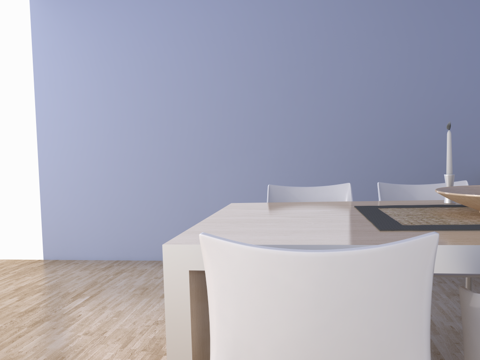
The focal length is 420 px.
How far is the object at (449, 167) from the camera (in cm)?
177.2
